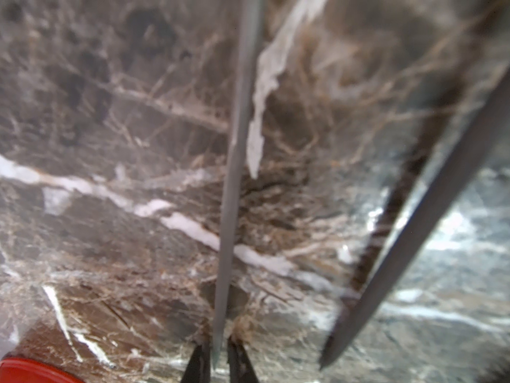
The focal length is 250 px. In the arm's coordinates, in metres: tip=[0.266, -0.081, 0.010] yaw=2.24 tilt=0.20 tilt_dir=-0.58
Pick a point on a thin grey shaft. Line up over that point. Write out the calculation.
Thin grey shaft: pixel (509, 95)
Spot straight below the gripper: (220, 352)
Gap right in the picture ≈ 0.049 m
Gap up in the picture ≈ 0.088 m
Picture right, in the arm's axes = (cos(yaw), sin(yaw)) = (cos(2.24), sin(2.24)) = (-0.620, 0.784)
Picture up, in the arm's axes = (-sin(yaw), cos(yaw)) = (-0.784, -0.620)
Move = gap right · picture right + gap up · picture up = 0.049 · (-0.620, 0.784) + 0.088 · (-0.784, -0.620) = (-0.099, -0.016) m
Goal = tip + move = (0.266, -0.081) + (-0.099, -0.016) = (0.167, -0.097) m
Distance to move = √((-0.099)² + (-0.016)²) = 0.100 m
Lined up before moving (within 0.02 m)? 0.100 ≥ 0.02, so no
